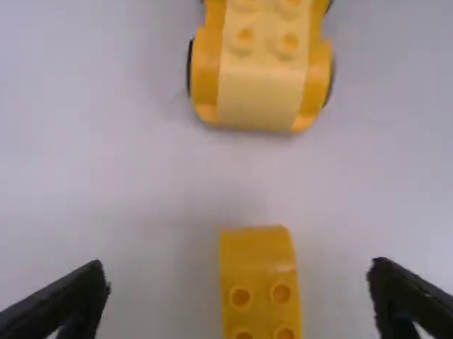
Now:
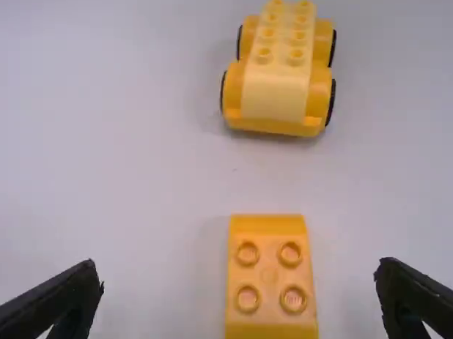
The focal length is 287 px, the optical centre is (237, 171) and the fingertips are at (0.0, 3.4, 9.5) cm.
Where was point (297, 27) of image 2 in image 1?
out of view
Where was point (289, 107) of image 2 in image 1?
[278, 111]
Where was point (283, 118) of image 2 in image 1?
[270, 120]
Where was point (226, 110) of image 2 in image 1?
[196, 105]
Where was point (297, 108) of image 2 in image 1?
[288, 112]
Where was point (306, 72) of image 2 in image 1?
[301, 65]
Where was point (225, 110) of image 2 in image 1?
[195, 103]
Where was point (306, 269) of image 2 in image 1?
[294, 302]
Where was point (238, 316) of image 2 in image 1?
out of view
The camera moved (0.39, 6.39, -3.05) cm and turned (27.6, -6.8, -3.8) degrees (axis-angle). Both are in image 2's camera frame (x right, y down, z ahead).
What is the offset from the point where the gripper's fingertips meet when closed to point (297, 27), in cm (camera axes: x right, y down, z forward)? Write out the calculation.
In image 1: out of view, so can't triangulate
Estimated depth ≈ 15.7 cm
Right of the camera = (x - centre x) × depth / focal length = (297 - 237) × 15.7 / 287 = 3.3 cm
Down from the camera = (y - centre y) × depth / focal length = (27 - 171) × 15.7 / 287 = -7.9 cm
Offset = (right, down, depth) - fingertips = (3.3, -7.9, 15.7) - (0.0, 3.4, 9.5) = (3.3, -11.3, 6.2) cm
Would the fingertips close on that exact spot? no
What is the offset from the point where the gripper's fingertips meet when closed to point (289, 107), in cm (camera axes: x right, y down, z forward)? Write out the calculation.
In image 1: (278, 111)
Lens distortion: small
Without the rotation = (278, 111) rotated by (-27.6, 6.8, 3.8) degrees = (315, 257)
Disparity in y = 257 - 107 = 150 px
Pixels from centre = 257 - 171 = 86 px
Depth = (focal length × move down - pixels from centre × move ahead) / disparity = (287 × 6.39 - 86 × (-3.05)) / 150 = (1833.93 - (-262.3)) / 150 = 2096.23 / 150 = 14.0 cm
Right of the camera = (x - centre x) × depth / focal length = (289 - 237) × 14.0 / 287 = 2.5 cm
Down from the camera = (y - centre y) × depth / focal length = (107 - 171) × 14.0 / 287 = -3.1 cm
Offset = (right, down, depth) - fingertips = (2.5, -3.1, 14.0) - (0.0, 3.4, 9.5) = (2.5, -6.5, 4.5) cm
Would the fingertips close on that exact spot? no
